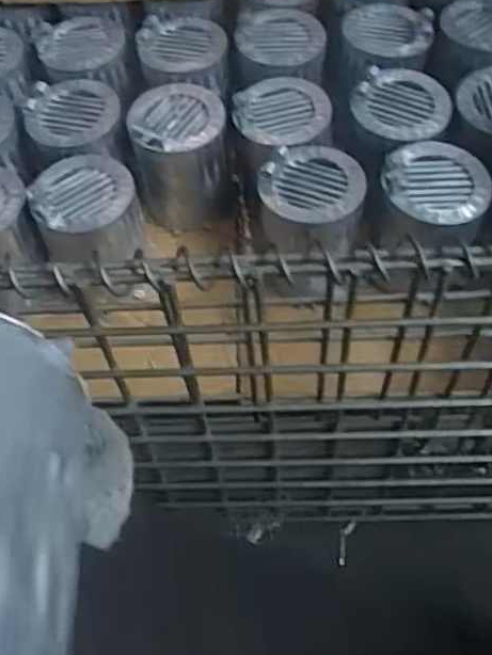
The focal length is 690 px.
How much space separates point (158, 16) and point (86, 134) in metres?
0.157

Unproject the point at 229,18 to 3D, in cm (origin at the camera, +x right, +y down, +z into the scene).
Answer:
(-1.6, -30.3, 65.6)

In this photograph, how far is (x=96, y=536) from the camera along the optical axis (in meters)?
0.235

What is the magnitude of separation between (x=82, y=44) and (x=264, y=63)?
0.608ft

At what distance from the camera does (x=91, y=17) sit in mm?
678

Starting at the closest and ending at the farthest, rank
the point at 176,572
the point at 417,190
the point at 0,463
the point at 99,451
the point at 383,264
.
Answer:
1. the point at 0,463
2. the point at 99,451
3. the point at 383,264
4. the point at 176,572
5. the point at 417,190

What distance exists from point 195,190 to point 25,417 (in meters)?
0.466

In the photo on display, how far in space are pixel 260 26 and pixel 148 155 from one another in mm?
182

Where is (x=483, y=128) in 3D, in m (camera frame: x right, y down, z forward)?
(0.196, -0.165, 0.561)

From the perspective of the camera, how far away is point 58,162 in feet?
1.922

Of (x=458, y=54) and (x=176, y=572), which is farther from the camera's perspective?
(x=458, y=54)

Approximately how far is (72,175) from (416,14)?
1.164 ft

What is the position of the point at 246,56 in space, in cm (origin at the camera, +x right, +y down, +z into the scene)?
(0.0, -25.3, 62.6)

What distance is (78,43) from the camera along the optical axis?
660 millimetres

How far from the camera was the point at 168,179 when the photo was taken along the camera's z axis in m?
0.620

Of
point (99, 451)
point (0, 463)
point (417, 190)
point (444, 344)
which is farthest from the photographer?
point (417, 190)

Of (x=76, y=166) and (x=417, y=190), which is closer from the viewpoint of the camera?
(x=417, y=190)

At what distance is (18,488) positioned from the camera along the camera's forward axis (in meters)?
0.175

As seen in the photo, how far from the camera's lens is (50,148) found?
1.968ft

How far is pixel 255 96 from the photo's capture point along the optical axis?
60.7 centimetres

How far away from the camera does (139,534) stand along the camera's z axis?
0.414m

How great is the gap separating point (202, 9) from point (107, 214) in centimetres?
26.0

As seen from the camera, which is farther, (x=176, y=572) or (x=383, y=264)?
(x=176, y=572)
